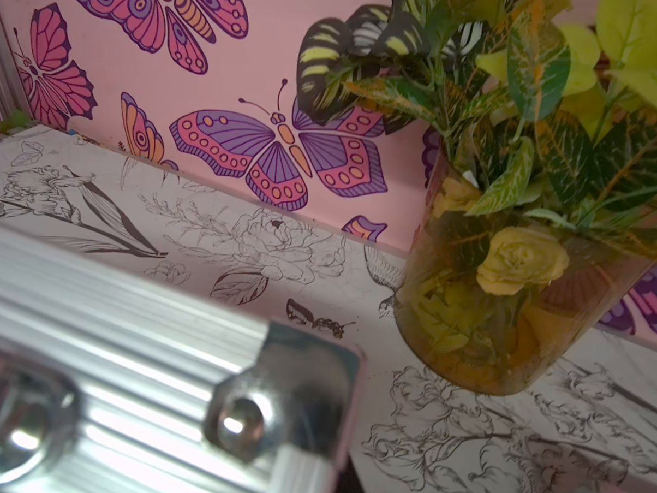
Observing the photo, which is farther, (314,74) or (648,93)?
(314,74)

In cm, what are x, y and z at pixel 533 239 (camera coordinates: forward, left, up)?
(25.1, -13.3, 0.4)

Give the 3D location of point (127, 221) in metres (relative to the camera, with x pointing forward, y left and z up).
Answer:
(0.414, 0.236, 0.027)

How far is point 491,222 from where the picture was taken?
0.249 meters

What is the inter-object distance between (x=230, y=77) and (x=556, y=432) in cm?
46.9

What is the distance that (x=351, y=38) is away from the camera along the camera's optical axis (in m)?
0.236

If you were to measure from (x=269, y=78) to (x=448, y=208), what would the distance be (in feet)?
0.881

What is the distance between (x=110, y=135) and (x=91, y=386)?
0.602m

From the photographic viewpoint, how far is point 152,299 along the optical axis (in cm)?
7.2

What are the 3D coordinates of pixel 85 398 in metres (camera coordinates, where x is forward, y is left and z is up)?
(0.062, 0.043, -0.025)

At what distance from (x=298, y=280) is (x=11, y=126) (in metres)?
0.560

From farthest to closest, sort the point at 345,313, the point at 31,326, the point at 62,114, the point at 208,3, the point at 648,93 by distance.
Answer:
the point at 62,114, the point at 208,3, the point at 345,313, the point at 648,93, the point at 31,326

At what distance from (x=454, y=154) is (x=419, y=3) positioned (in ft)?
0.344

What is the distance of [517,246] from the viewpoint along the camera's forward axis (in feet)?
0.837

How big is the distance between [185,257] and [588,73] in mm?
358

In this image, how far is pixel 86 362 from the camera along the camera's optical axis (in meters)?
0.064

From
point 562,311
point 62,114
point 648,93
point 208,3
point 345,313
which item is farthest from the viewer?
point 62,114

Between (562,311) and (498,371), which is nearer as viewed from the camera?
(562,311)

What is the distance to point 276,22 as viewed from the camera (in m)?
0.392

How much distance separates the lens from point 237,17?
40.2cm

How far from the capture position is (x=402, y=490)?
25.9 cm

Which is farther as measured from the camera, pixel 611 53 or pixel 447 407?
pixel 447 407

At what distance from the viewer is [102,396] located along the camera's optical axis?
0.204 ft
